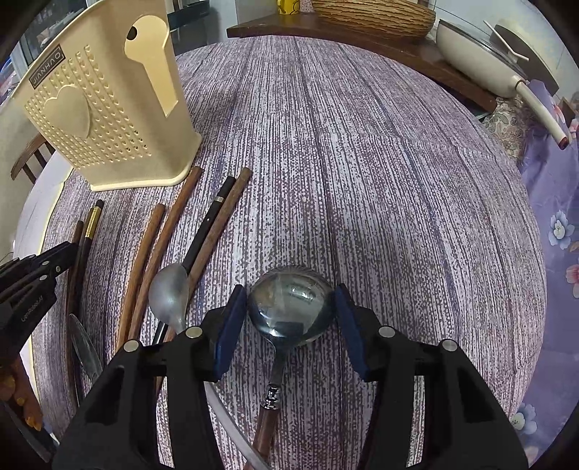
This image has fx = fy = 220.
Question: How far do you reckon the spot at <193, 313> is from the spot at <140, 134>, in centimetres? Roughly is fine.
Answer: 12

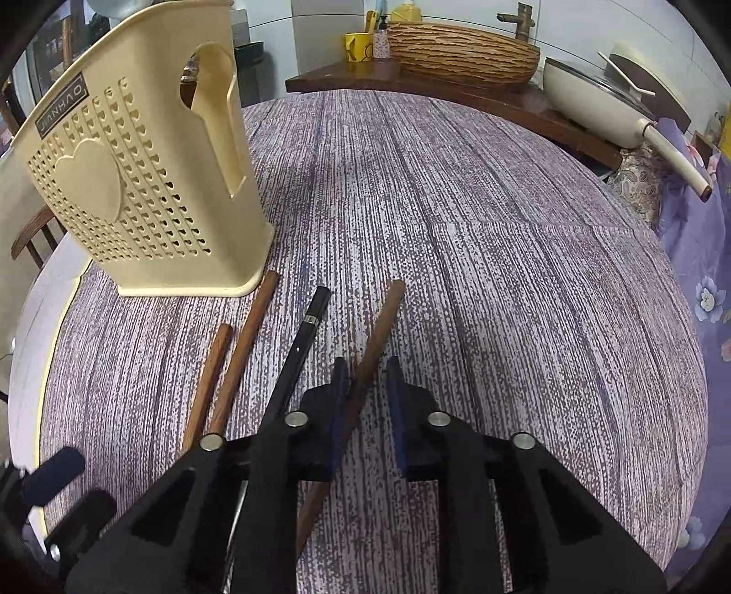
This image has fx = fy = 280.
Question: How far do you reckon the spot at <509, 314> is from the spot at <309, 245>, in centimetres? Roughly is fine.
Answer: 13

